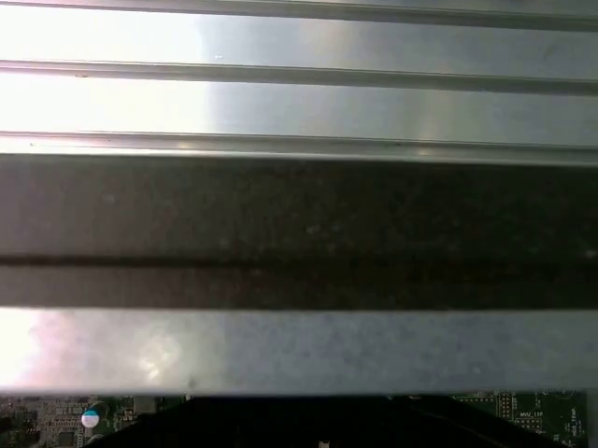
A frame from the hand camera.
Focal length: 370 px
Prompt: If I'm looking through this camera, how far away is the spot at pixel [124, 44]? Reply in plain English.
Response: From the lens, the spot at pixel [124, 44] is about 0.210 m away.

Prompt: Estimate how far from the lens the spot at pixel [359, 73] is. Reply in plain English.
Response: The depth of the spot at pixel [359, 73] is 0.220 m.

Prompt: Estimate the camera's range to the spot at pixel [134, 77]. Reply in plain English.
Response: The distance from the camera to the spot at pixel [134, 77] is 0.211 m.

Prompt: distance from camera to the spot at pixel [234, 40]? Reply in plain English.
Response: Looking through the camera, the spot at pixel [234, 40] is about 0.214 m away.

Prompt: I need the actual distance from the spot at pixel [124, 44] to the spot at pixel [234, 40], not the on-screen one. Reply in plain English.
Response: Taking depth into account, the spot at pixel [124, 44] and the spot at pixel [234, 40] are 0.062 m apart.

